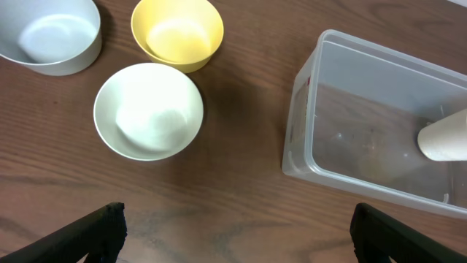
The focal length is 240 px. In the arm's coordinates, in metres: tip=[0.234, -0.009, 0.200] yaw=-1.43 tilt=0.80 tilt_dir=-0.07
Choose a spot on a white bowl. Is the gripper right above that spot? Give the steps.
White bowl: pixel (148, 104)
Spot straight below the gripper: (196, 212)
Offset right in the picture: about -0.072 m
Offset up in the picture: about 0.134 m
Picture right, in the arm's axes = (cos(yaw), sin(yaw)) = (cos(-1.43), sin(-1.43)) = (0.140, -0.990)
Picture up, in the arm's axes = (-sin(yaw), cos(yaw)) = (0.990, 0.140)
Move = offset right * picture right + offset up * picture up = -0.072 * (0.140, -0.990) + 0.134 * (0.990, 0.140) = (0.123, 0.090) m
New position = tip + move = (0.234, -0.009) + (0.123, 0.090) = (0.357, 0.081) m
Distance to move = sqrt(0.123^2 + 0.090^2) = 0.152 m
Lined up (within 0.02 m)? 0.152 >= 0.02, so no
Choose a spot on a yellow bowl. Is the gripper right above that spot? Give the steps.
Yellow bowl: pixel (177, 26)
Spot straight below the gripper: (196, 212)
Offset right in the picture: about -0.046 m
Offset up in the picture: about 0.267 m
Picture right, in the arm's axes = (cos(yaw), sin(yaw)) = (cos(-1.43), sin(-1.43)) = (0.140, -0.990)
Picture up, in the arm's axes = (-sin(yaw), cos(yaw)) = (0.990, 0.140)
Move = offset right * picture right + offset up * picture up = -0.046 * (0.140, -0.990) + 0.267 * (0.990, 0.140) = (0.258, 0.083) m
New position = tip + move = (0.234, -0.009) + (0.258, 0.083) = (0.492, 0.074) m
Distance to move = sqrt(0.258^2 + 0.083^2) = 0.271 m
Lined up (within 0.02 m)? 0.271 >= 0.02, so no
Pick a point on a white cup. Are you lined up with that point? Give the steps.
White cup: pixel (443, 135)
Spot straight below the gripper: (196, 212)
Offset right in the picture: about 0.336 m
Offset up in the picture: about 0.107 m
Picture right, in the arm's axes = (cos(yaw), sin(yaw)) = (cos(-1.43), sin(-1.43)) = (0.140, -0.990)
Picture up, in the arm's axes = (-sin(yaw), cos(yaw)) = (0.990, 0.140)
Move = offset right * picture right + offset up * picture up = 0.336 * (0.140, -0.990) + 0.107 * (0.990, 0.140) = (0.153, -0.318) m
New position = tip + move = (0.234, -0.009) + (0.153, -0.318) = (0.387, -0.327) m
Distance to move = sqrt(0.153^2 + (-0.318)^2) = 0.353 m
Lined up (within 0.02 m)? 0.353 >= 0.02, so no
